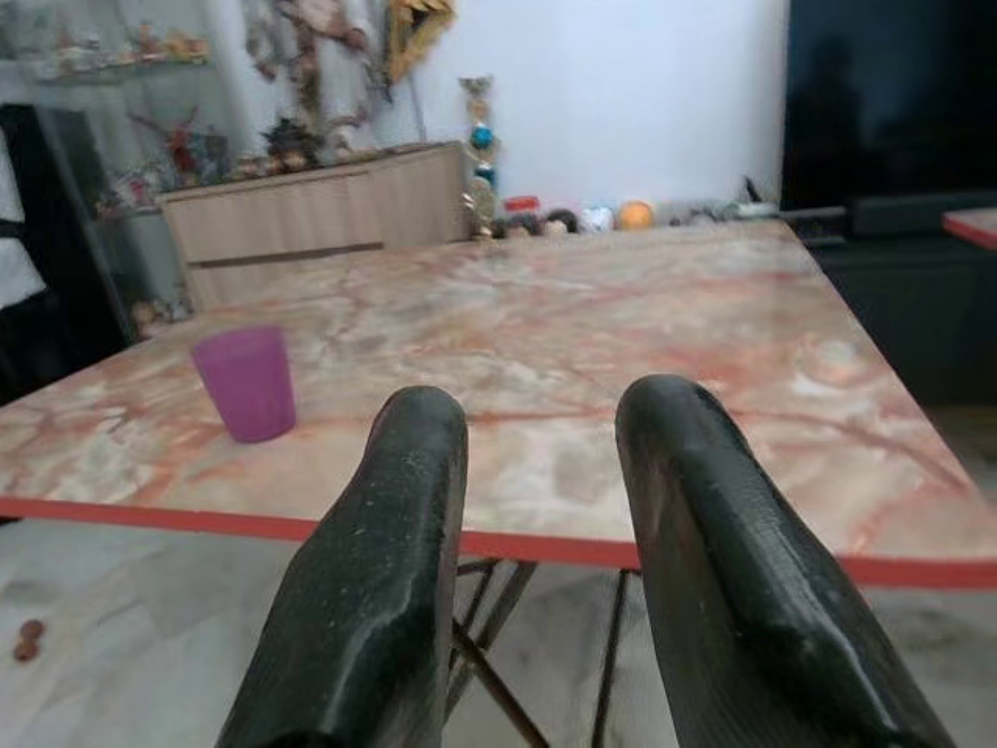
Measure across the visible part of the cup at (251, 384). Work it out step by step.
Real size ≈ 6.1 cm
Endpoints: (209, 393), (290, 377)
Size in pixels = √((290 - 209)² + (393 - 377)²) = 83 px
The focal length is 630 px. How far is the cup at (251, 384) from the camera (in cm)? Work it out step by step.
Depth = focal length · real size / size in pixels = 630 · 6.1 / 83 = 46.3 cm
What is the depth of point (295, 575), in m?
0.063
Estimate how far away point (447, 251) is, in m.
1.153
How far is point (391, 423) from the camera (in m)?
0.093
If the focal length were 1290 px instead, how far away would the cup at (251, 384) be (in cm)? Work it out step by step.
Depth = focal length · real size / size in pixels = 1290 · 6.1 / 83 = 94.8 cm
